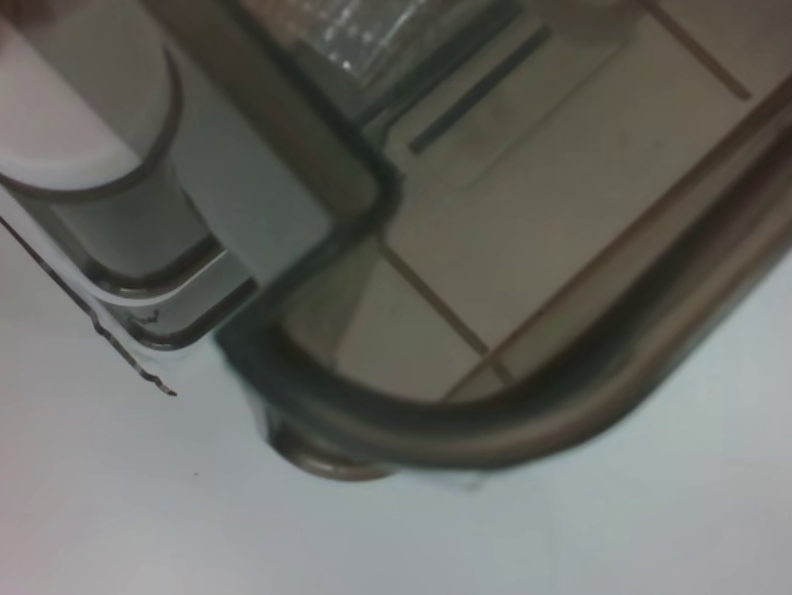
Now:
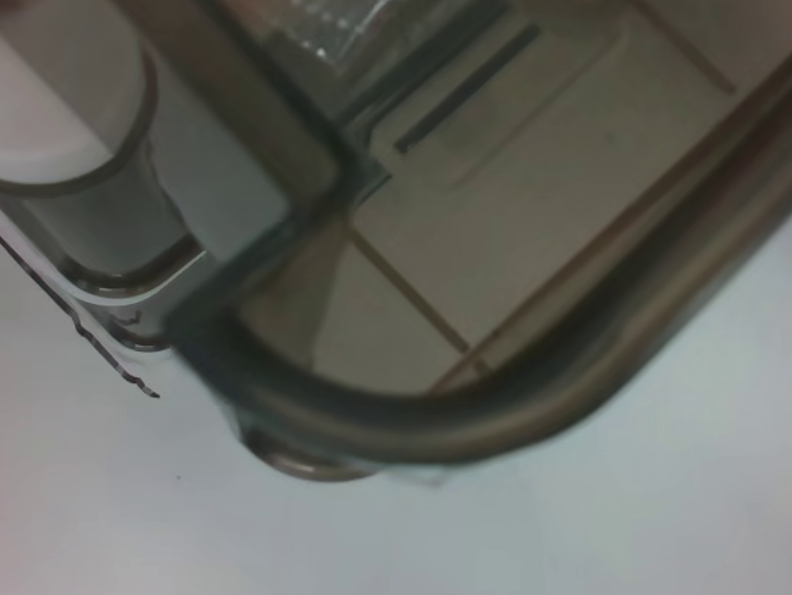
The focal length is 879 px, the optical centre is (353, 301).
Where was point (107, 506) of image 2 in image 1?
[124, 502]
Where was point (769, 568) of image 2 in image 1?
[780, 567]
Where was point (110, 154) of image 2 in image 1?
[138, 162]
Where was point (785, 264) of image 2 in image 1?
out of view
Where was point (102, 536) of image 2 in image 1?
[120, 532]
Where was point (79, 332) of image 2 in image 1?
[98, 331]
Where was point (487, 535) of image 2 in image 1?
[499, 533]
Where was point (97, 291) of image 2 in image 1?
[118, 292]
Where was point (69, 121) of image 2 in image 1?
[99, 130]
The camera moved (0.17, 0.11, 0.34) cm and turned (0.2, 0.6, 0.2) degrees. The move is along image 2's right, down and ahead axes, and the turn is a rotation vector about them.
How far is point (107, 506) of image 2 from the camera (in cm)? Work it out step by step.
In image 1: (124, 502)
Lens distortion: small
Without the rotation = (124, 502) rotated by (-0.2, -0.6, -0.2) degrees = (115, 507)
Parallax in x = 115 - 107 = 8 px, too small to triangulate
Estimated depth ≈ 29.5 cm
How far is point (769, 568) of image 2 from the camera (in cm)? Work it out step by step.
In image 1: (780, 567)
Lens distortion: small
Without the rotation = (780, 567) rotated by (-0.2, -0.6, -0.2) degrees = (770, 568)
Parallax in x = 770 - 769 = 1 px, too small to triangulate
Estimated depth ≈ 30.7 cm
